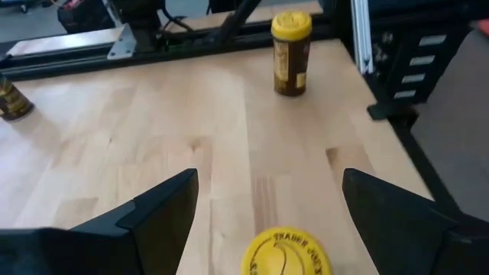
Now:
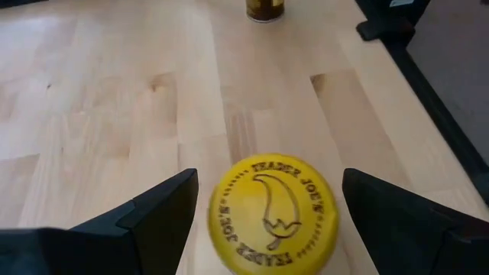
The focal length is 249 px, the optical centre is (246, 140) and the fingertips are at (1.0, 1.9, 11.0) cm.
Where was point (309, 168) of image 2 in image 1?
[313, 241]
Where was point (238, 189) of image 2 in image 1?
[263, 252]
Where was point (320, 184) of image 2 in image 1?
[321, 253]
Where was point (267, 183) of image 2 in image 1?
[284, 250]
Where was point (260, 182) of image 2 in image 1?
[279, 248]
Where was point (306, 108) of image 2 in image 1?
[320, 176]
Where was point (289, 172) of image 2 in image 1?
[299, 243]
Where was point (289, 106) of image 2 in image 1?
[306, 174]
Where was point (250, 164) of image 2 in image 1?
[273, 233]
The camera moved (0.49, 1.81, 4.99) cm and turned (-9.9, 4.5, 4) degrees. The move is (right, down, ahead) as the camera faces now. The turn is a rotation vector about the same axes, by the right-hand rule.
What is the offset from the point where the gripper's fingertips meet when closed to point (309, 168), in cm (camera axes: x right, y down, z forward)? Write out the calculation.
Same point in image 1: (313, 241)
Lens distortion: small
With the camera's turn undone = (313, 241) rotated by (9.9, -4.5, -4) degrees = (295, 189)
Parallax in y = 189 - 168 = 21 px
Pixels from centre = 189 - 140 = 49 px
Depth = (focal length * move down - pixels from centre * move ahead) / parallax = (249 * 1.81 - 49 * 4.99) / 21 = (450.69 - 244.51) / 21 = 206.18 / 21 = 9.8 cm
Right of the camera = (x - centre x) * depth / focal length = (309 - 246) * 9.8 / 249 = 2.5 cm
Down from the camera = (y - centre y) * depth / focal length = (168 - 140) * 9.8 / 249 = 1.1 cm
From the fingertips = (right, down, depth) - fingertips = (2.5, 1.1, 9.8) - (1.0, 1.9, 11.0) = (1.5, -0.8, -1.2) cm
Between the fingers? maybe
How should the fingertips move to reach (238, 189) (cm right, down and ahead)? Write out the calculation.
Same point in image 1: (263, 252)
Lens distortion: small
With the camera's turn undone = (263, 252) rotated by (9.9, -4.5, -4) degrees = (249, 203)
Parallax in y = 203 - 189 = 14 px
Pixels from centre = 203 - 140 = 63 px
Depth = (focal length * move down - pixels from centre * move ahead) / parallax = (249 * 1.81 - 63 * 4.99) / 14 = (450.69 - 314.37) / 14 = 136.32 / 14 = 9.7 cm
Right of the camera = (x - centre x) * depth / focal length = (238 - 246) * 9.7 / 249 = -0.3 cm
Down from the camera = (y - centre y) * depth / focal length = (189 - 140) * 9.7 / 249 = 1.9 cm
From the fingertips = (right, down, depth) - fingertips = (-0.3, 1.9, 9.7) - (1.0, 1.9, 11.0) = (-1.3, 0.0, -1.3) cm
Between the fingers? yes
